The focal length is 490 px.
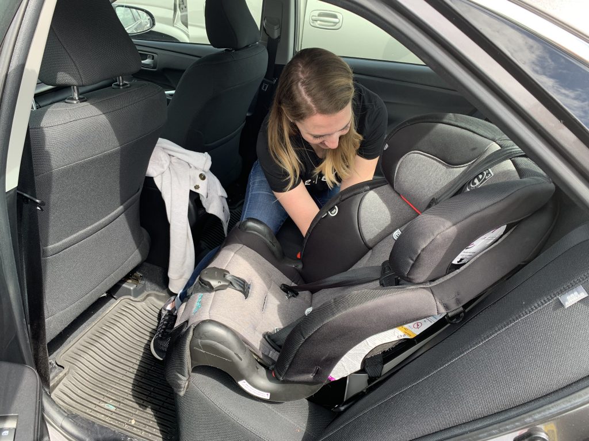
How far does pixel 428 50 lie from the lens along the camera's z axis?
0.78 metres

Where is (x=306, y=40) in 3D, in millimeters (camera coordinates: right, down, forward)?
(73, -1110, 2986)

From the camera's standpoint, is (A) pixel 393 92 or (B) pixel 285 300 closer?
(B) pixel 285 300

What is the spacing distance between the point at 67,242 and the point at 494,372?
1.07m

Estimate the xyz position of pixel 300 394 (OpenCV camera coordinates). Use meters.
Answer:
(0.01, 0.41, 1.15)

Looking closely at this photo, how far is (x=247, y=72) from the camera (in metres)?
2.24

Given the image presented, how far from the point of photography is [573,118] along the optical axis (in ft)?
2.35

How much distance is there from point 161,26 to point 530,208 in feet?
9.76

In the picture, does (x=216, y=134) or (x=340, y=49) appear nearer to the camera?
(x=216, y=134)

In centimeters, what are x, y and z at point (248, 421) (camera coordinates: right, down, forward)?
(-11, 47, 113)

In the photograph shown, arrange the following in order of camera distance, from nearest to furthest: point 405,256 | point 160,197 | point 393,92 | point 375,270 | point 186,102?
point 405,256
point 375,270
point 160,197
point 186,102
point 393,92

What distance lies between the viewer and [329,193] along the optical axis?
205cm

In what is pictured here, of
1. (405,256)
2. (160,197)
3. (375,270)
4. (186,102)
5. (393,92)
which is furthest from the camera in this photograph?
(393,92)

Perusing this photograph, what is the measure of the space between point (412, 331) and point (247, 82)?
157 centimetres

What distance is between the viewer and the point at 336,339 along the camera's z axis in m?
1.01

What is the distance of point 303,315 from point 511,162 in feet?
2.29

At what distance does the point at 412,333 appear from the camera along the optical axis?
1067 mm

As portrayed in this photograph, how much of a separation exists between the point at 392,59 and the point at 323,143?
1.47 metres

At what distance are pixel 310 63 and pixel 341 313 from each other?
0.90m

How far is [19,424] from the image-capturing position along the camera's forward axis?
0.85 meters

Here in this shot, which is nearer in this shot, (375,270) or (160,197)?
(375,270)

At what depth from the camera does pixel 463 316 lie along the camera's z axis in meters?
1.01

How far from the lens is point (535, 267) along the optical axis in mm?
909
